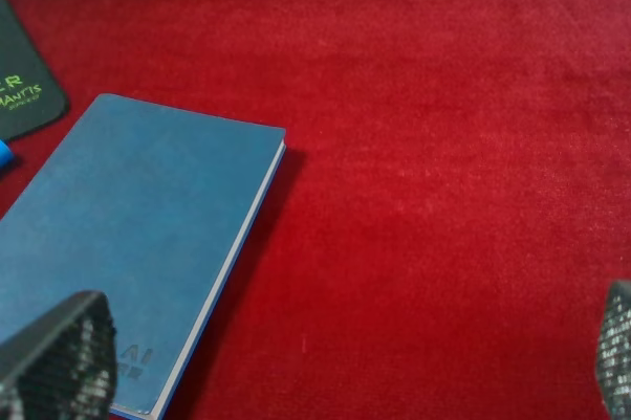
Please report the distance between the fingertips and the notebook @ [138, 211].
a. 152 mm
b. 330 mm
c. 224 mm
b
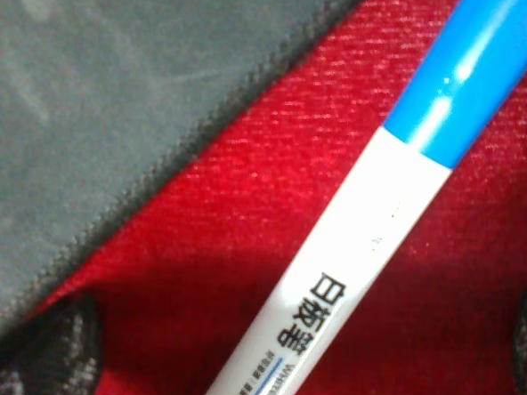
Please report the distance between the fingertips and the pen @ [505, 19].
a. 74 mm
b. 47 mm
a
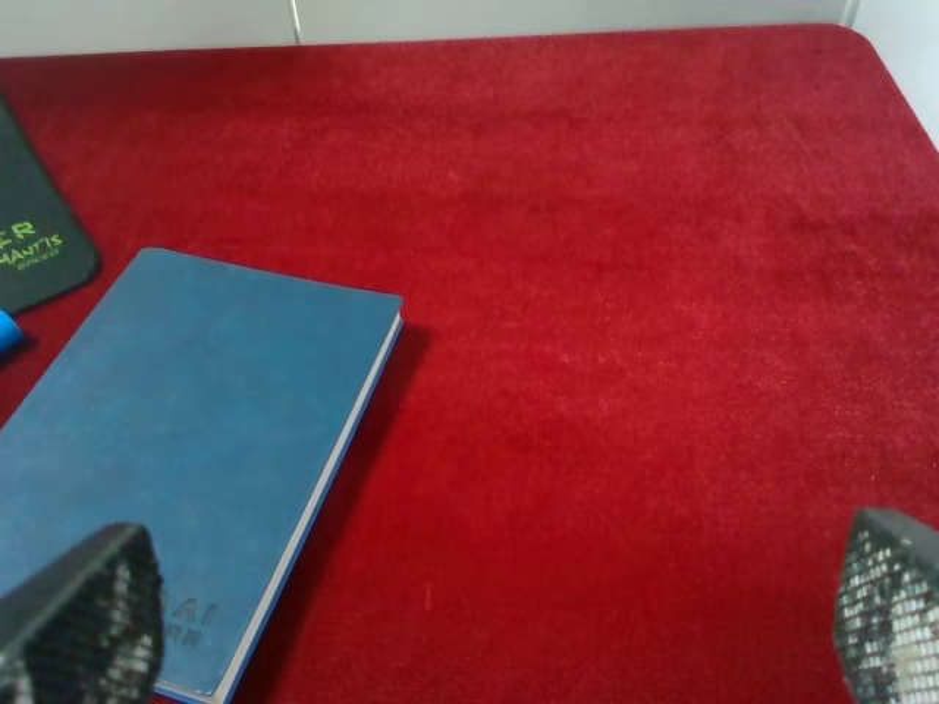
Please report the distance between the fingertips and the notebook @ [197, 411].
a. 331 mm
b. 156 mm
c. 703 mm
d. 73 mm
a
